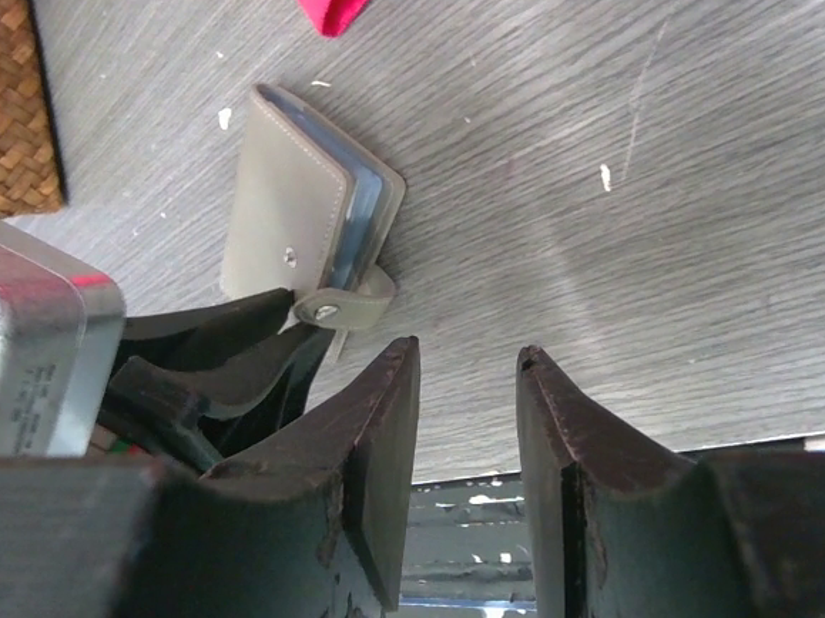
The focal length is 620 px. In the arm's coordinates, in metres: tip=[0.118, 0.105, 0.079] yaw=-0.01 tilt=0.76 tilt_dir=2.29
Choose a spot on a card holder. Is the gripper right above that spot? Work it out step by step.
Card holder: at (319, 192)
Going straight down, the gripper lands at: (587, 277)
Error right in the image ≈ -0.093 m
Error up in the image ≈ 0.024 m
Image right, in the arm's axes = (cos(yaw), sin(yaw)) = (cos(-0.01), sin(-0.01)) = (1.000, -0.010)
Image up, in the arm's axes = (-sin(yaw), cos(yaw)) = (0.010, 1.000)
Move = error right · image right + error up · image up = -0.093 · (1.000, -0.010) + 0.024 · (0.010, 1.000) = (-0.093, 0.025) m
Goal = tip + move = (0.118, 0.105) + (-0.093, 0.025) = (0.025, 0.130) m
Length of the move = √((-0.093)² + 0.025²) = 0.096 m
Lined up (within 0.02 m)? 0.096 ≥ 0.02, so no
